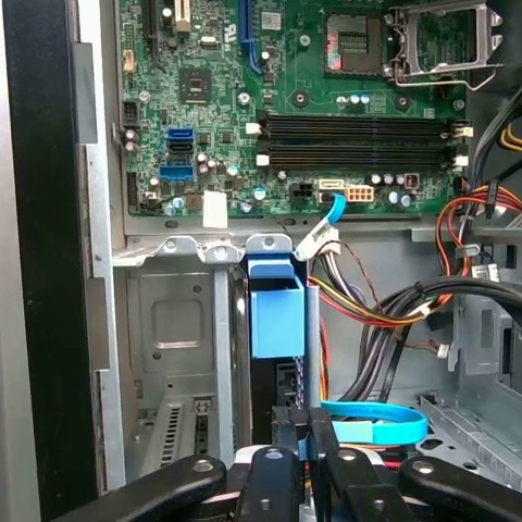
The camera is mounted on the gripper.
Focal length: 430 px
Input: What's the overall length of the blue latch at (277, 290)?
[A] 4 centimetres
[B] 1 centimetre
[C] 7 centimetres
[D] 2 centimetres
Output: [A] 4 centimetres
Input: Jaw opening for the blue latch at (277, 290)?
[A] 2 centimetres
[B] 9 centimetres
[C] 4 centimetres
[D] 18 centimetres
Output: [A] 2 centimetres
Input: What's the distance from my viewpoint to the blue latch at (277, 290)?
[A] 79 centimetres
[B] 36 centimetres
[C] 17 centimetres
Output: [C] 17 centimetres
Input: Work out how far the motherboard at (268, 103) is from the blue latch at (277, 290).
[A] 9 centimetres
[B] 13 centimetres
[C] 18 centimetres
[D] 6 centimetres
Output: [C] 18 centimetres
